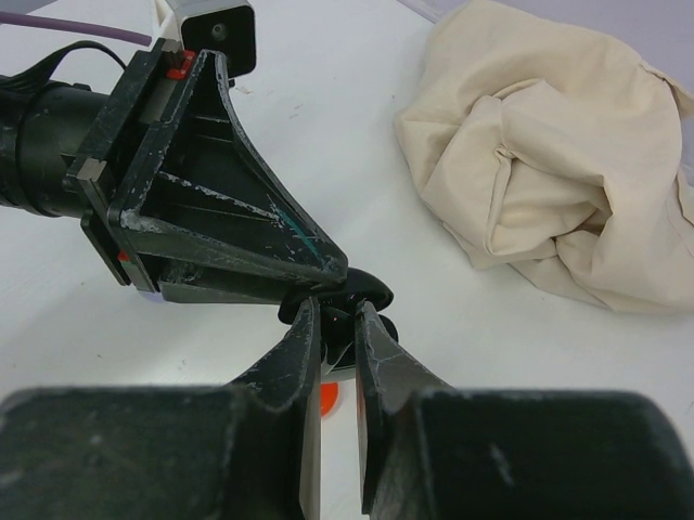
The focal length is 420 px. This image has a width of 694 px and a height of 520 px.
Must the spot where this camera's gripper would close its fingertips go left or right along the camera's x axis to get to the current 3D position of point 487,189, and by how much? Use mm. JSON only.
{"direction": "right", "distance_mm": 120}

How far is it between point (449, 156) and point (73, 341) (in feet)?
1.14

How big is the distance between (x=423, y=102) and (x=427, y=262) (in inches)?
5.97

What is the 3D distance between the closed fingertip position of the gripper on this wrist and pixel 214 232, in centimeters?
5.7

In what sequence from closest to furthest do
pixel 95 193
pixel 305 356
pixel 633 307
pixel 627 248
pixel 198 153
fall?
1. pixel 305 356
2. pixel 95 193
3. pixel 198 153
4. pixel 627 248
5. pixel 633 307

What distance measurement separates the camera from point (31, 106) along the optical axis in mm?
163

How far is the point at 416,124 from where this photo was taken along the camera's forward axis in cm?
39.9

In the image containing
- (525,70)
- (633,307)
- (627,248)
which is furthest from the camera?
(525,70)

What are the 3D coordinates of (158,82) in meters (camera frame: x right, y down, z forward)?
(-0.079, -0.075, 0.177)

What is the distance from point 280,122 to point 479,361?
12.44 inches

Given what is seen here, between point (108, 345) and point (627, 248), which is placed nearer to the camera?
point (627, 248)

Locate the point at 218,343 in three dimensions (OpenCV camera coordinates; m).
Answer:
(-0.106, 0.068, 0.349)

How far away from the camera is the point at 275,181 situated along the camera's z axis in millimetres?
176

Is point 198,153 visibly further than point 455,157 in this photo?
No

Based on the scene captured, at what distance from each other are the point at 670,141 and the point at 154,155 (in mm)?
389

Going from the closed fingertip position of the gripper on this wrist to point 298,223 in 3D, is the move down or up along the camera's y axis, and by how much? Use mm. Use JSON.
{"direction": "up", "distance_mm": 32}

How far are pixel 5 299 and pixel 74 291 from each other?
53 mm

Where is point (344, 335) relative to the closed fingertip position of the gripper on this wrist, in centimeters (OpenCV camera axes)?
(0.1, 1.0, 0.3)

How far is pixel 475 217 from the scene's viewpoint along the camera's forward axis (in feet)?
1.12

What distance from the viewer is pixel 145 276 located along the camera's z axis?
17.3cm

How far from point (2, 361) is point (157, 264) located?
25.8 cm

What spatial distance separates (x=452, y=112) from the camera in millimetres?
388

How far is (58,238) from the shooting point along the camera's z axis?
377 millimetres

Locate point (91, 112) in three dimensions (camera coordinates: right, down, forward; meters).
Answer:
(-0.101, -0.059, 0.167)

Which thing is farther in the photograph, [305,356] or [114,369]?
[114,369]

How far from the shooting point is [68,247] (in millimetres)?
374

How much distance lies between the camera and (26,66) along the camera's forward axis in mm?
462
